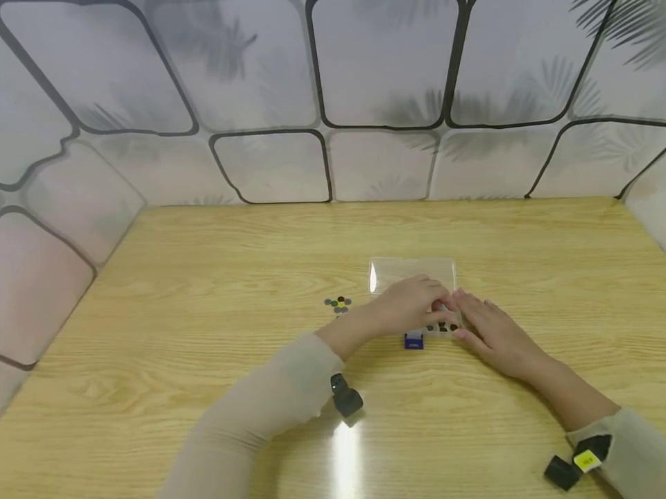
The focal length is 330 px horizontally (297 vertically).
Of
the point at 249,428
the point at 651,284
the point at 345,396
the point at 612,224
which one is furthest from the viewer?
the point at 612,224

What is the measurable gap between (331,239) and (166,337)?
0.31 m

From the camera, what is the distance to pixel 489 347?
0.42 m

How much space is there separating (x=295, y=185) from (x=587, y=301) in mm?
544

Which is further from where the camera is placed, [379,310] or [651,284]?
[651,284]

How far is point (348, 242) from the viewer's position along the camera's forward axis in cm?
61.6

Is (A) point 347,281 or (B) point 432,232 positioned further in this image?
(B) point 432,232

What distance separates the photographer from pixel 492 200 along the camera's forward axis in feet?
2.17

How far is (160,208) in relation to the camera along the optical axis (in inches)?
28.42

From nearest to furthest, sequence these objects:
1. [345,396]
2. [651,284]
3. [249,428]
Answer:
[249,428], [345,396], [651,284]

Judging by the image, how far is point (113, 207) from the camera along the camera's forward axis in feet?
2.09

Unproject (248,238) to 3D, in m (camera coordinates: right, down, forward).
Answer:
(-0.158, -0.024, 0.644)

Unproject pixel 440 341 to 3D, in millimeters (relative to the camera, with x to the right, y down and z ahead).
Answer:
(153, 147, 466)

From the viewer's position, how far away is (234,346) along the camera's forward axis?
49.5 centimetres

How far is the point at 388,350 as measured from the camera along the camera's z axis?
18.33 inches

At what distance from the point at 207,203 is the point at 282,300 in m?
0.32

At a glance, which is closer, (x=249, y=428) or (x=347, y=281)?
(x=249, y=428)

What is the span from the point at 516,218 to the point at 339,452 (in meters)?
0.53

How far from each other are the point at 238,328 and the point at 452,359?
314 millimetres

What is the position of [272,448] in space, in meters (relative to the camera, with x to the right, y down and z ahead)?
(-0.071, 0.261, 0.400)

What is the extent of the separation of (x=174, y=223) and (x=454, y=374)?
585 millimetres

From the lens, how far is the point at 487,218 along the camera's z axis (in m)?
0.62

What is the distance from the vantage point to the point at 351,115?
0.52 m
